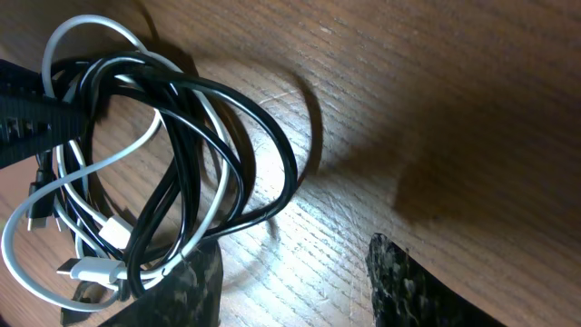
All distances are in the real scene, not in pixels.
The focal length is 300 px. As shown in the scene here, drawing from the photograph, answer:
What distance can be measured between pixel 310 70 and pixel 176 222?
0.318 feet

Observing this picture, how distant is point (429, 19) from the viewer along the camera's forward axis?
0.09 m

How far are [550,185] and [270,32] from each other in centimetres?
10.4

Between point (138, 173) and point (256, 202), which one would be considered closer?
point (256, 202)

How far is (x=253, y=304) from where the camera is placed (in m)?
0.14

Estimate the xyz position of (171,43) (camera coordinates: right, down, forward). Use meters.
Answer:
(-0.050, -0.051, 0.125)

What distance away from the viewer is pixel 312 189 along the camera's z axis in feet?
0.39

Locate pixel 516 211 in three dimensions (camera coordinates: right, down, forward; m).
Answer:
(0.073, 0.016, 0.093)

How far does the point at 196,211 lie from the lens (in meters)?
0.13

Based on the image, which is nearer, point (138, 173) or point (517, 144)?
point (517, 144)

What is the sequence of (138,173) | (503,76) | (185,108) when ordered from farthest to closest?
(138,173) → (185,108) → (503,76)

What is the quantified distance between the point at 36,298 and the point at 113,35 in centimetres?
21.9

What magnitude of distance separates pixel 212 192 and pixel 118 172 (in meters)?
0.06

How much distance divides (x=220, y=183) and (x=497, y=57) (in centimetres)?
11.0

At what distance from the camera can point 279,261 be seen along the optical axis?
5.20 inches

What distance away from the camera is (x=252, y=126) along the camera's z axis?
0.394 ft

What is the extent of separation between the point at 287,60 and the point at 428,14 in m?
0.05

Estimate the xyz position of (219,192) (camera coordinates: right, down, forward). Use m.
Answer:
(-0.029, 0.013, 0.126)

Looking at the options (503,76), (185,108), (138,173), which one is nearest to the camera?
(503,76)

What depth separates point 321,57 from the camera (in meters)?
0.10

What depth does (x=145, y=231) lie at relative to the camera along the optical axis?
0.12m

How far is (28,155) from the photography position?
124mm

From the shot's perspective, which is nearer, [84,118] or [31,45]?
[84,118]
